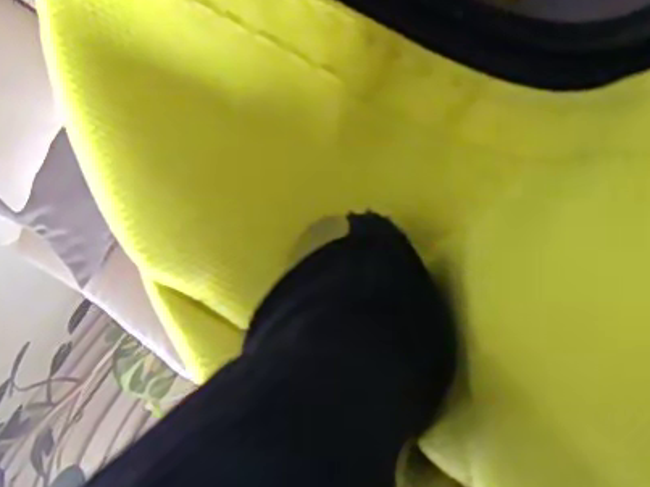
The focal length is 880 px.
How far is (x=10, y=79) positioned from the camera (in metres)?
0.954

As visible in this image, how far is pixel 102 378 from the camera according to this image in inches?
30.22

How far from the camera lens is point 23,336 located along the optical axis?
2.737 ft

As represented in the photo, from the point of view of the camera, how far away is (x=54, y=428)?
0.776 meters

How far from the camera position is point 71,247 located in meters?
0.861

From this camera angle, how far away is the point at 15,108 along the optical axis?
0.939 meters

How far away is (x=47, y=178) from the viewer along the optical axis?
0.907 meters

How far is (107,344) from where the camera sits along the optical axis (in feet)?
2.562
